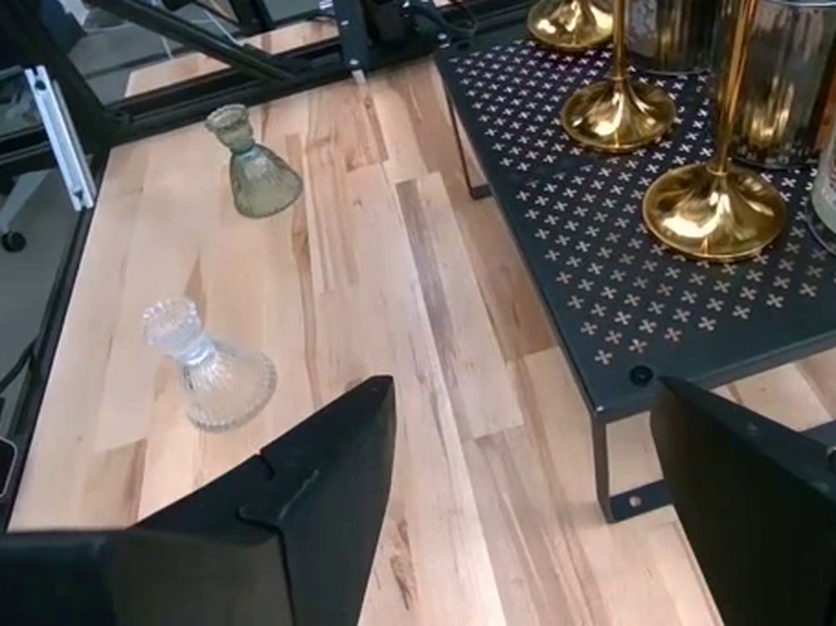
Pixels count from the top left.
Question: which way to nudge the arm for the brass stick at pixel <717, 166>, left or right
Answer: right

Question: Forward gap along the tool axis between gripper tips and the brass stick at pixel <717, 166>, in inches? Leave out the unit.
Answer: 7.3

